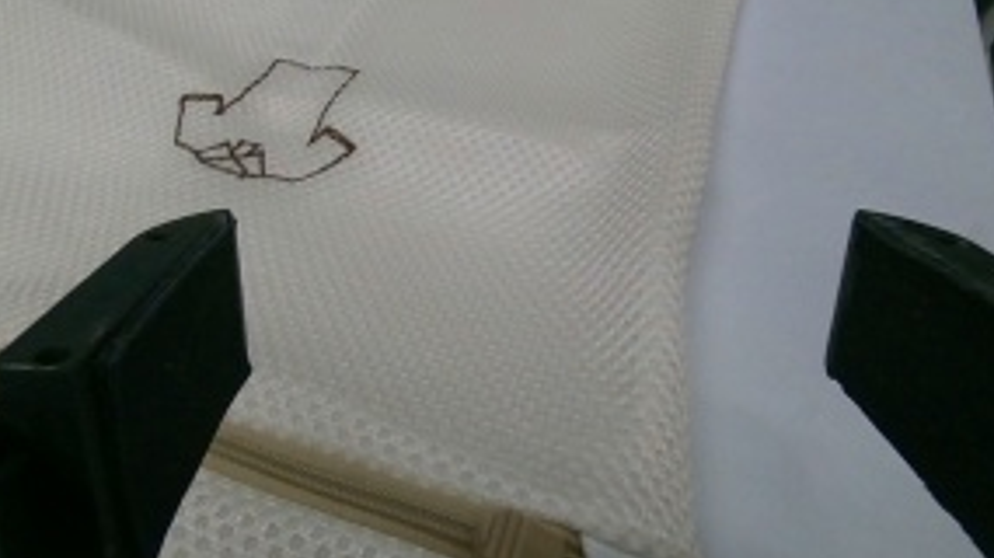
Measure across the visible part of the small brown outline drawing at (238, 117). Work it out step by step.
Physical span ≈ 4.9 cm
Endpoints: (180, 115), (326, 122)
Span in pixels = sqrt((326 - 180)^2 + (122 - 115)^2) = 146 px
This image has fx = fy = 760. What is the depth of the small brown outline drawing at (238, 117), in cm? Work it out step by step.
Depth = focal length * physical span / span in pixels = 760 * 4.9 / 146 = 25.5 cm
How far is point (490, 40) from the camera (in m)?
0.29
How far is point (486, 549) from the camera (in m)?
0.15
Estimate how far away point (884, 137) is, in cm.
25.9
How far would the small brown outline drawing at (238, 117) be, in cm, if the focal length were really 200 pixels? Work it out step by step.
Depth = focal length * physical span / span in pixels = 200 * 4.9 / 146 = 6.7 cm
